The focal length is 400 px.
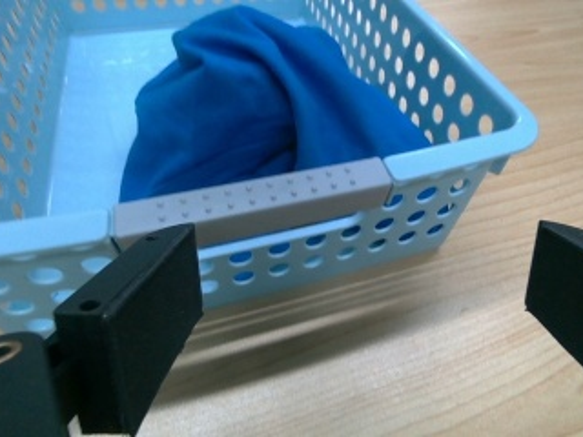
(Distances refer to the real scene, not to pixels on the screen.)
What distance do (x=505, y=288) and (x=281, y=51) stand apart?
0.154 m

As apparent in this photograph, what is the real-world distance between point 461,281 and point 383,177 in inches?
3.98

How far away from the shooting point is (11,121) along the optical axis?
0.652 feet

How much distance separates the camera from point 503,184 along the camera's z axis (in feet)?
0.762

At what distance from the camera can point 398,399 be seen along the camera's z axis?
15.5 centimetres

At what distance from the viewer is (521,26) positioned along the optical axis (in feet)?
1.209

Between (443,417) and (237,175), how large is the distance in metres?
0.135

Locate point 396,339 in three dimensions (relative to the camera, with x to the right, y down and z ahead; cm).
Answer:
(4.6, 5.4, 17.1)

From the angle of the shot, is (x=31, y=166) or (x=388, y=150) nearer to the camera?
(x=388, y=150)

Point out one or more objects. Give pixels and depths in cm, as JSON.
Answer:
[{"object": "blue cloth", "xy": [246, 110], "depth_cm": 15.7}]

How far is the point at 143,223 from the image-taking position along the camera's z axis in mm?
106

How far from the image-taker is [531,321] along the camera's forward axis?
0.176 m

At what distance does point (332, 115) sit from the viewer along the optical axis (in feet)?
0.555

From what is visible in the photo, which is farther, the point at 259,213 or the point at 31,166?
the point at 31,166

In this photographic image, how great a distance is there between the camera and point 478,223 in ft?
0.699

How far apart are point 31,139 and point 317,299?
16.7 centimetres

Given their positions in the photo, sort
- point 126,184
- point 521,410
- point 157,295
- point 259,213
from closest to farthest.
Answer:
1. point 157,295
2. point 259,213
3. point 521,410
4. point 126,184

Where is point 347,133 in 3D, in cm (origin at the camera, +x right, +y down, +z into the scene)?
(2.4, -3.7, 17.0)
